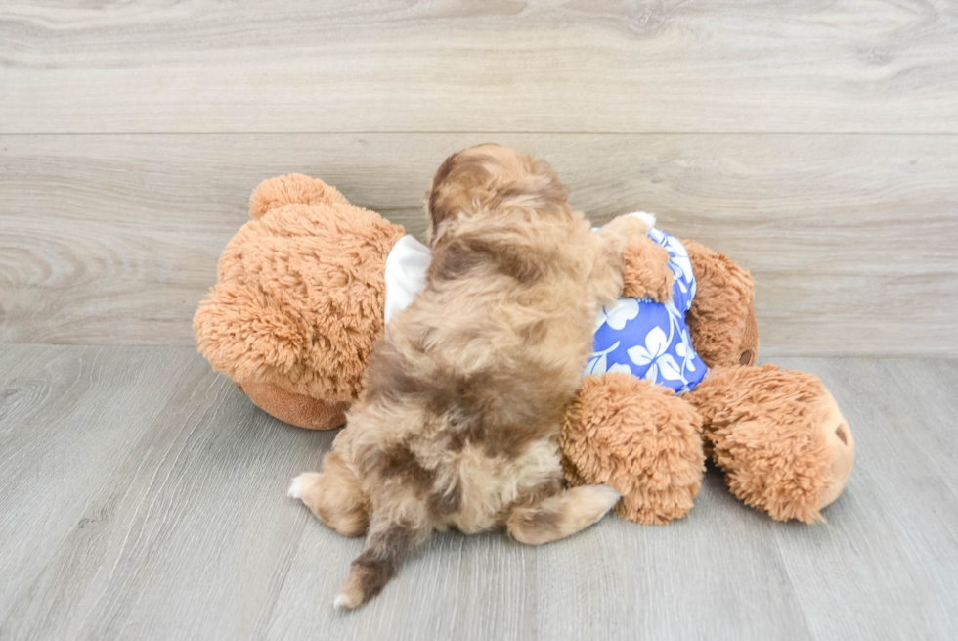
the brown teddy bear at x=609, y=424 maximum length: 45.3 cm
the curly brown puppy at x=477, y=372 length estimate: 30.2 cm
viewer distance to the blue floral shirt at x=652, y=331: 56.4 cm
